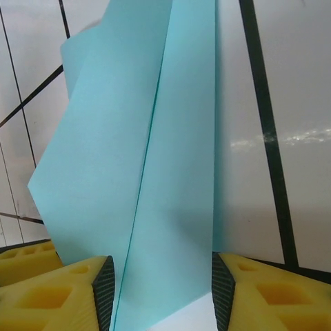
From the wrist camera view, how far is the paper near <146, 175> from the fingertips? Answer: 1.5 in
